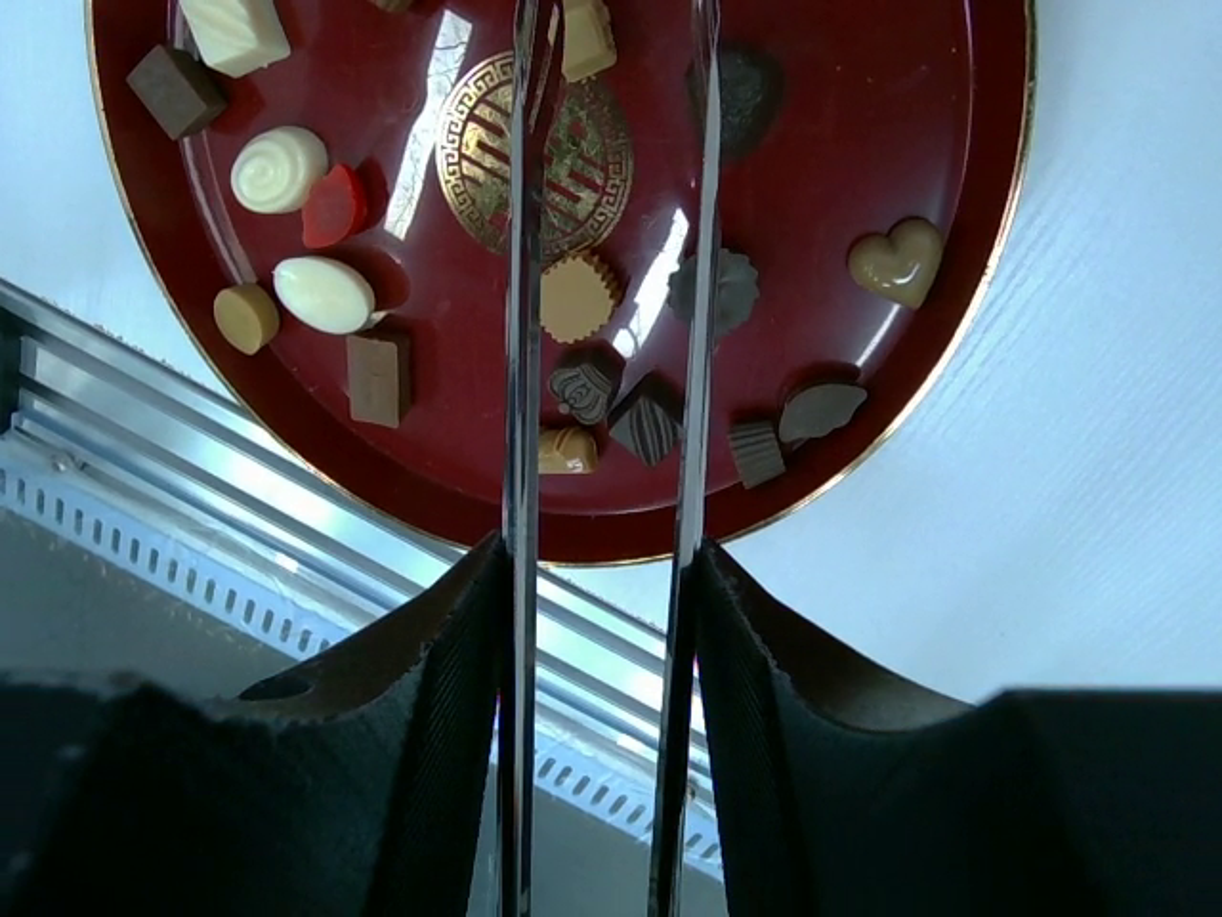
The gold emblem appears at a camera distance of 24.9 centimeters.
Width-wise, the white chocolate at <319, 291> comes in at 2.7 centimeters.
Of the white chocolate at <319, 291> and the dark red plate, the camera is farther from the white chocolate.
